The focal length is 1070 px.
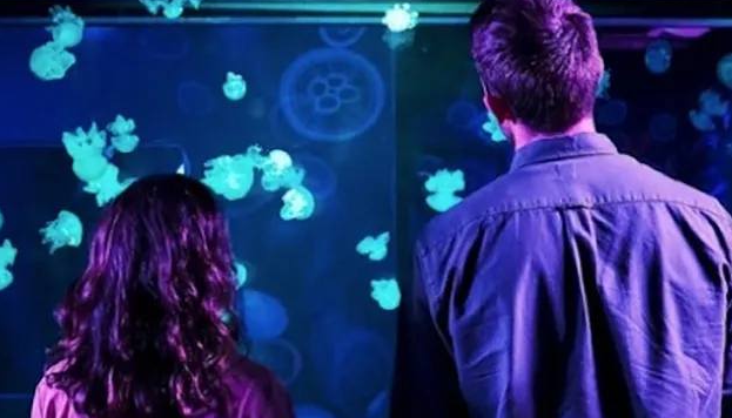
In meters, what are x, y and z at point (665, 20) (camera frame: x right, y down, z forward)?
(0.78, -0.49, 2.74)

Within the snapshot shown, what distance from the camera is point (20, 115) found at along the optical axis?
114 inches

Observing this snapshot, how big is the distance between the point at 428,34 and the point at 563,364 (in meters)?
1.29

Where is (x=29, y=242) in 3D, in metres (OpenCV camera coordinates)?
(-0.90, 0.09, 2.90)

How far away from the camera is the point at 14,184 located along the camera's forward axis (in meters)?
2.89

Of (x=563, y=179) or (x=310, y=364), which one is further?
(x=310, y=364)

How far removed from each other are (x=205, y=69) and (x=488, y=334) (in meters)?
1.44

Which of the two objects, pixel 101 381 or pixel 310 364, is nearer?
pixel 101 381

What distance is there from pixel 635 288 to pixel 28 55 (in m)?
1.86

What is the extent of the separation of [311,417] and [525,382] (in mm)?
1273

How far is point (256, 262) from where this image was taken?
2905 mm

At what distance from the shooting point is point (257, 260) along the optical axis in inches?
114

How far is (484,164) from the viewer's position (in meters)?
2.87

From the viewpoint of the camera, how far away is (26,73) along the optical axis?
9.49 ft

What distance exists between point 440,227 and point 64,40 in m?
1.50

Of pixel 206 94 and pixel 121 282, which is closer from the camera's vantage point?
pixel 121 282

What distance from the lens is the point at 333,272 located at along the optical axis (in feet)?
9.51

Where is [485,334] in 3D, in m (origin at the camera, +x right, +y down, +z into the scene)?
(0.20, 0.20, 1.73)

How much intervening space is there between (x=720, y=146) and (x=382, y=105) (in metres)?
0.91

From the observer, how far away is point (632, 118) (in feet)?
9.23

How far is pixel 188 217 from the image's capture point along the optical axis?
78.2 inches
